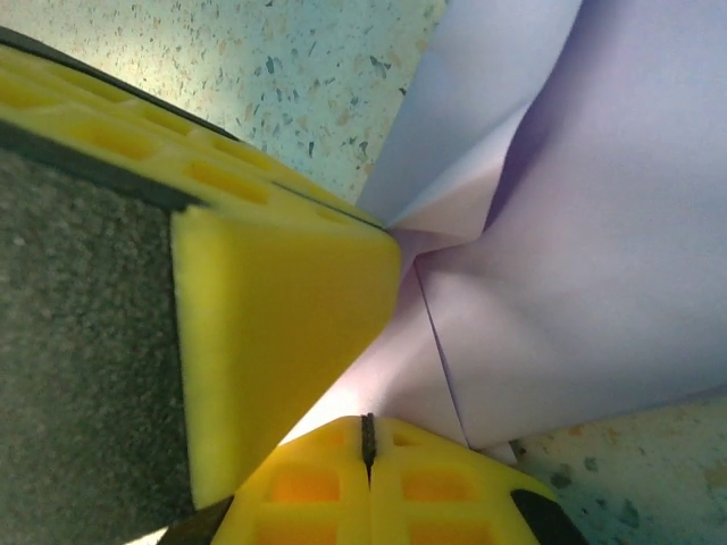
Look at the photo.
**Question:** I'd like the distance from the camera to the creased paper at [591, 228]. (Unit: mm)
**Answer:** Close to 64 mm.

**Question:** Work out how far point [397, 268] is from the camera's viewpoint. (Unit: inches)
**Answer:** About 2.7 in from the camera.

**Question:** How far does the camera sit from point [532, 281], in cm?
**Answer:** Around 7.0 cm.

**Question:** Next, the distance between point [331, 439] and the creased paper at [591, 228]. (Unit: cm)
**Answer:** Roughly 5.5 cm in a straight line.

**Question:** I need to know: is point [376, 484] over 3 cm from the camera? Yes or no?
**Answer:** yes

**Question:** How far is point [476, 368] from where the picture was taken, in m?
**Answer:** 0.078 m from the camera.

